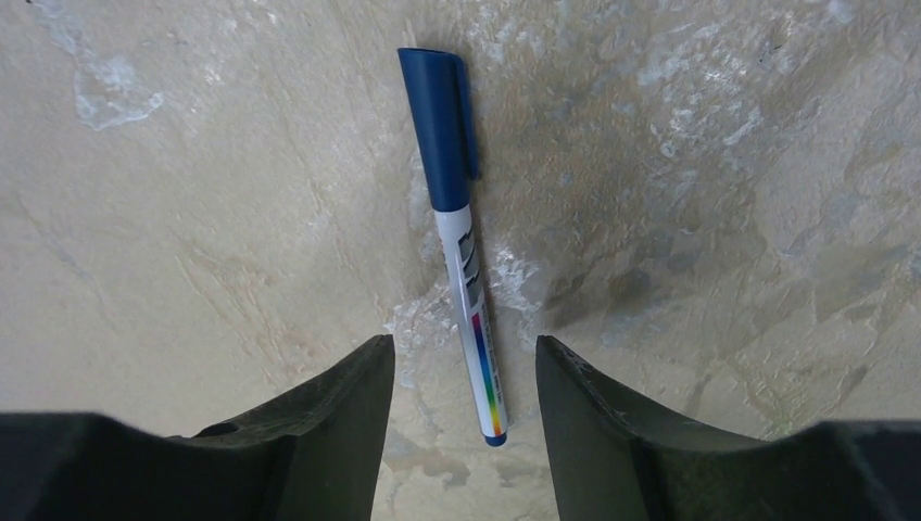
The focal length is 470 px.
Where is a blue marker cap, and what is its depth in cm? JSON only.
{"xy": [432, 67], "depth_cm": 11.0}
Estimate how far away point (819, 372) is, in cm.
14.7
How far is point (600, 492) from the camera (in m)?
0.087
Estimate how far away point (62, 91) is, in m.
0.142
